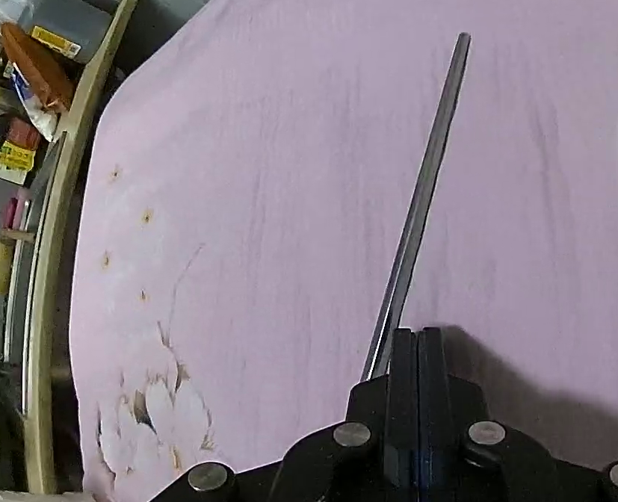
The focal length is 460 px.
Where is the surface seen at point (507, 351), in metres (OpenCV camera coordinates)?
(0.046, 0.025, 0.101)

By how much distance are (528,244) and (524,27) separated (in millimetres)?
67

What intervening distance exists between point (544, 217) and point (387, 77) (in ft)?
0.254

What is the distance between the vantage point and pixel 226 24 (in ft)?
0.785

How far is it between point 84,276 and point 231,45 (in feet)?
0.716

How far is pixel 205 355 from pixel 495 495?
0.490 feet

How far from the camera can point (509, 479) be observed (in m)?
0.064

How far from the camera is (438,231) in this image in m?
0.123

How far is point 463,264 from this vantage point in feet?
0.377

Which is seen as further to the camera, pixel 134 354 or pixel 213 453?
pixel 134 354

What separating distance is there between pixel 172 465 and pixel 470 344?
0.169 metres

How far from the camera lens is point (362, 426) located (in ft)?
0.274

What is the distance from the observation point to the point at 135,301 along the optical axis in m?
0.261

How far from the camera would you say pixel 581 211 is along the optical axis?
93 millimetres

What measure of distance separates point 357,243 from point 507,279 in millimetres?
51

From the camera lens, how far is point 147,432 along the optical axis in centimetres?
23.0

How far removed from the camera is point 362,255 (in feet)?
0.464

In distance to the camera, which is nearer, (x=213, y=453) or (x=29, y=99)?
(x=213, y=453)

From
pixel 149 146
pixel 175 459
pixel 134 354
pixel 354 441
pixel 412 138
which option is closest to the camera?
pixel 354 441

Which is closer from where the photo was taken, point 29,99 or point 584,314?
point 584,314

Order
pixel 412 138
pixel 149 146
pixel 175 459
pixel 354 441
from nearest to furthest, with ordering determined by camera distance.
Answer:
pixel 354 441
pixel 412 138
pixel 175 459
pixel 149 146

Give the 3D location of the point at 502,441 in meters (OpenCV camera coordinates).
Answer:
(0.034, 0.036, 0.075)

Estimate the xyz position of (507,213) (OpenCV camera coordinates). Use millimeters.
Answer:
(50, -9, 108)
